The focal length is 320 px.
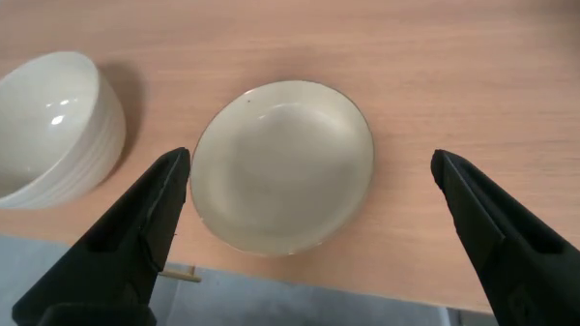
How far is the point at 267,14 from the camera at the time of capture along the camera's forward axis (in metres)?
0.347

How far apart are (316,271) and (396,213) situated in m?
0.072

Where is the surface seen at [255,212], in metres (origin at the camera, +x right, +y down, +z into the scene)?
(-0.028, 0.041, 0.261)

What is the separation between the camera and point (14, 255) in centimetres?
58.7

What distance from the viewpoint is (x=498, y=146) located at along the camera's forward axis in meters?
0.233

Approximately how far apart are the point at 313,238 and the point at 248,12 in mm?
264

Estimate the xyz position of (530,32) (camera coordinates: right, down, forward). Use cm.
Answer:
(19.7, -10.7, 26.2)

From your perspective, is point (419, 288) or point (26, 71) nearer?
point (419, 288)

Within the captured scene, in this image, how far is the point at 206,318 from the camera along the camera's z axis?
98.1 cm

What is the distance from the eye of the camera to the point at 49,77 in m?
0.315

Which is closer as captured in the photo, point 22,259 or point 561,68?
point 561,68

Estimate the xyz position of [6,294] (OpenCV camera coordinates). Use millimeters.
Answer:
(-515, 239, 575)

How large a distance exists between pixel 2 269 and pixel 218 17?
1.966 ft

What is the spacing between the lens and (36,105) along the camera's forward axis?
324mm

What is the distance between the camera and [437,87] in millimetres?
263

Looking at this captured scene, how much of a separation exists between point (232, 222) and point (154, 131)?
0.482 feet

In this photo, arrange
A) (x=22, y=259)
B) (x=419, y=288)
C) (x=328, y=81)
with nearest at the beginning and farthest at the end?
(x=419, y=288)
(x=328, y=81)
(x=22, y=259)

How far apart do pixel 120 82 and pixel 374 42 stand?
286 millimetres

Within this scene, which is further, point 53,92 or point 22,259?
point 22,259

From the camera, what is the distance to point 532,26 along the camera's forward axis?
26.4 centimetres

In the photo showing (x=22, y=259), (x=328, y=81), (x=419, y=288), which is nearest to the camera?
(x=419, y=288)

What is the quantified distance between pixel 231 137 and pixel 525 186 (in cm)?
22.7

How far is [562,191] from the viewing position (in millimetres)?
210
